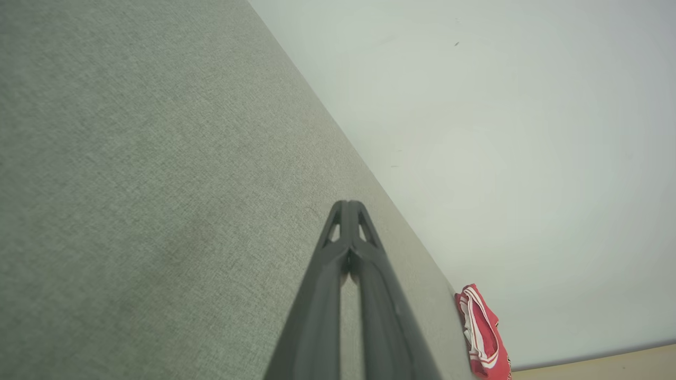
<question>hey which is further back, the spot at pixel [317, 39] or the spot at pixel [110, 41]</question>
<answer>the spot at pixel [317, 39]</answer>
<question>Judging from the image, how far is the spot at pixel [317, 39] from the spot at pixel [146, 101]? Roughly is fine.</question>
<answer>around 475 mm</answer>
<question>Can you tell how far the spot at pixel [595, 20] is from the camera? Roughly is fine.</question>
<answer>around 447 mm</answer>
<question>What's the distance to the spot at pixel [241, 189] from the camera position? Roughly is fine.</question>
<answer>around 197 mm</answer>
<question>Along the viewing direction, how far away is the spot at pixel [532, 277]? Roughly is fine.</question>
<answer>around 849 mm</answer>
